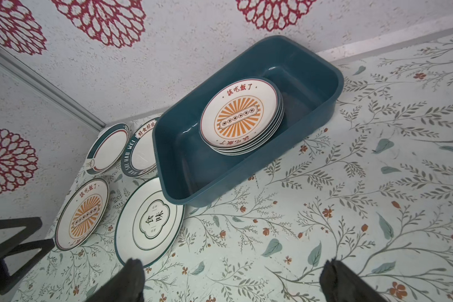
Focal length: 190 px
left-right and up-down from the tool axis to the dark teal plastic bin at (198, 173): 0.079m to the left, 0.113m down
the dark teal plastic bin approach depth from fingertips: 0.295m
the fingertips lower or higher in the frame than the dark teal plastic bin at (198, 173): lower
